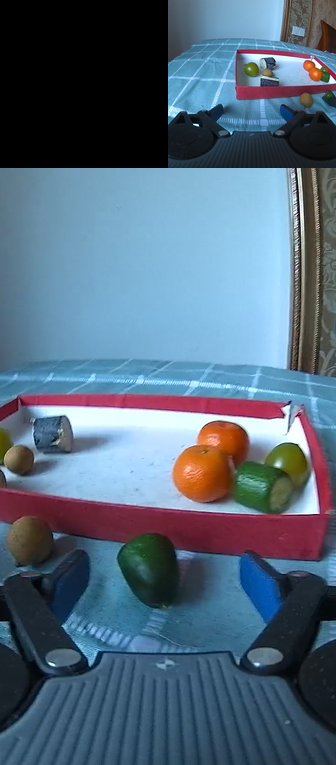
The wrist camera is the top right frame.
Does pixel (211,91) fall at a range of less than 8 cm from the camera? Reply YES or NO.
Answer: NO
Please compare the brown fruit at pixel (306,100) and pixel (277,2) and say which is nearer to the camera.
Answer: the brown fruit at pixel (306,100)
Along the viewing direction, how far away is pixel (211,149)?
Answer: 4.2 cm
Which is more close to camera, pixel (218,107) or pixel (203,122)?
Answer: pixel (203,122)
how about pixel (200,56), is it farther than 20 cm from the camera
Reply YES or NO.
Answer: YES
